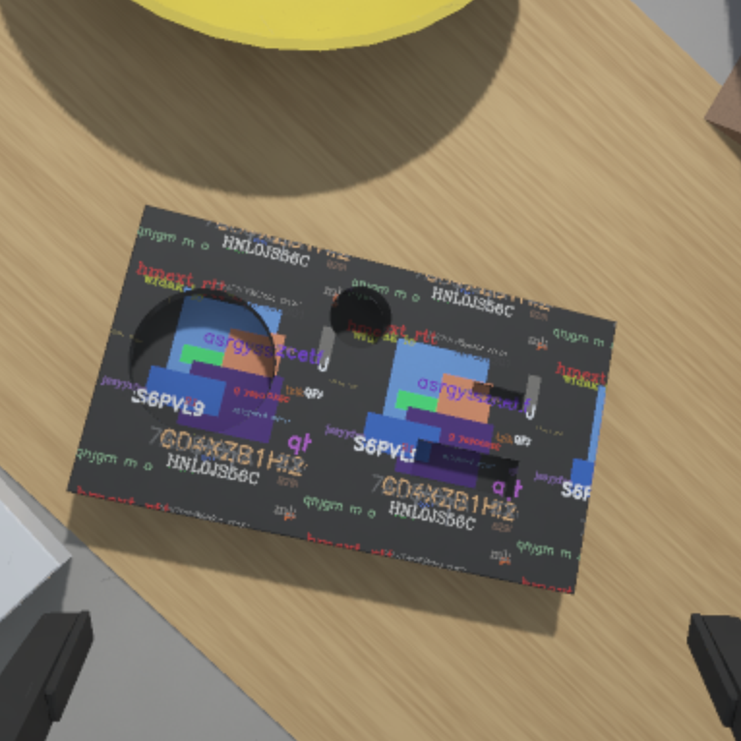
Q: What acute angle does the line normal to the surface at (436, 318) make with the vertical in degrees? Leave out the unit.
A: 0
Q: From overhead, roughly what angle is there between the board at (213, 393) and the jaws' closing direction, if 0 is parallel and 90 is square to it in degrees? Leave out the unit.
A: 12
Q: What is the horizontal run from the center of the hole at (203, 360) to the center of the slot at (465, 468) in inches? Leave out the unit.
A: 3
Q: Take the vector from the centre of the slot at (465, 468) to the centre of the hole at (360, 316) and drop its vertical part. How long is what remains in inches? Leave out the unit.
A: 2
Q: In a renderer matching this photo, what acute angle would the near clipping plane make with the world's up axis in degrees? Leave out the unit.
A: 79
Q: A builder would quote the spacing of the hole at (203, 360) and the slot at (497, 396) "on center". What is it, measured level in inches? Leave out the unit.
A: 3
